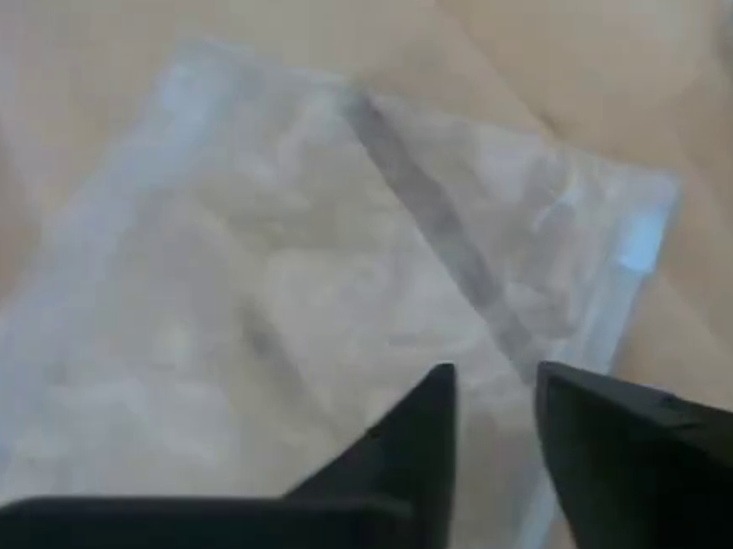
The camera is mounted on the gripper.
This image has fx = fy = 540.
Q1. Which way in the onboard image, up or down, gets the tool pointing at the empty bag near 294,256?
A1. up

Q2. sideways offset the empty bag near 294,256 vs gripper
A rough figure will do.
A2. 0.05 m to the left

Q3. Robot, how far forward along the tool axis is the empty bag near 294,256 from your fingertips? A rough figure will do.
A3. 0.05 m

